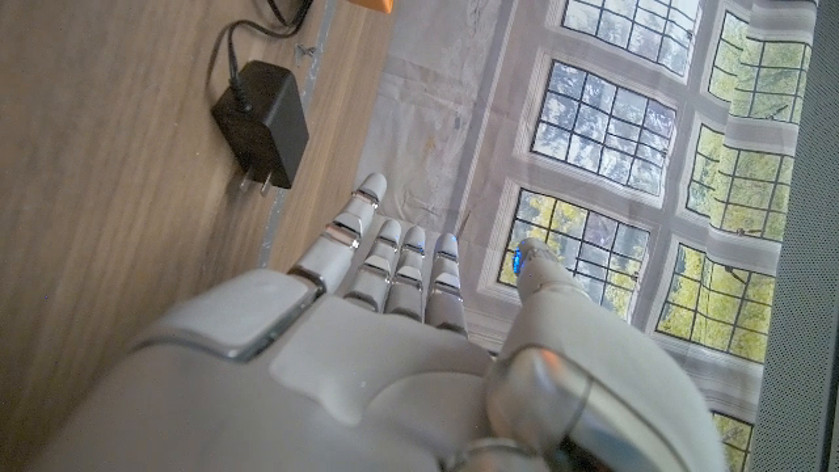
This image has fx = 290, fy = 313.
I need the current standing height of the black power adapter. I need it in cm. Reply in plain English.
Its top is 3.0 centimeters up.
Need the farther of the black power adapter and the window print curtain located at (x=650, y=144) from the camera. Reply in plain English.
The window print curtain lies farther out.
